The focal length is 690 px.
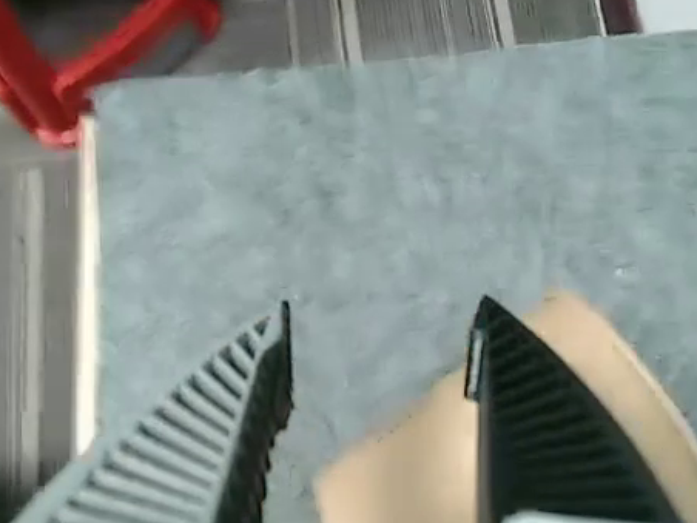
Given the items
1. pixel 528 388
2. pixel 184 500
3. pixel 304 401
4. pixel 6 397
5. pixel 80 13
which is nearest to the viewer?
pixel 184 500

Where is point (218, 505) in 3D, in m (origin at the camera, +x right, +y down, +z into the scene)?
(-0.016, 0.030, 0.086)

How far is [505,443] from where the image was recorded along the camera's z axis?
0.095 meters

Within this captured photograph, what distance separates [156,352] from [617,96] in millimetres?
185

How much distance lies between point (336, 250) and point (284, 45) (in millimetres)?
977

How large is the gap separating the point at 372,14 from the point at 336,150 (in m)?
0.980

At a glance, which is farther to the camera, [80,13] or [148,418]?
[80,13]

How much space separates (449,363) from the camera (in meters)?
0.225

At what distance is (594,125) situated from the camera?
246 millimetres

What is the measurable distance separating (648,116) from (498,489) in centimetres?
20.0

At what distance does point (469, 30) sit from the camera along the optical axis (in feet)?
3.744

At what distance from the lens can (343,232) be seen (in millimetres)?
239

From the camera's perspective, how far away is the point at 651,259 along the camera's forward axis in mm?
232

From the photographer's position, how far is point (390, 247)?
236 millimetres

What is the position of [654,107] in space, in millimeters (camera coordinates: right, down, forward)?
(110, -56, 248)

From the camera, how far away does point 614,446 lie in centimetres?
9.3

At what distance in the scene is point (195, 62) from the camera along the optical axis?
113.7 centimetres

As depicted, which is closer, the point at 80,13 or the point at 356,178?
the point at 356,178

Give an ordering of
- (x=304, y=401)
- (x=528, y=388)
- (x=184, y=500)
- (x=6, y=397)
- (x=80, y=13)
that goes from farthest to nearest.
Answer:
(x=80, y=13) > (x=6, y=397) > (x=304, y=401) > (x=528, y=388) > (x=184, y=500)

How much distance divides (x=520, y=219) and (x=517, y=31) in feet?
3.271

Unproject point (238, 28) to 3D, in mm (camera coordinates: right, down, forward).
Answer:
(-183, -386, 1152)

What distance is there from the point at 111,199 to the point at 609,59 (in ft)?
0.624
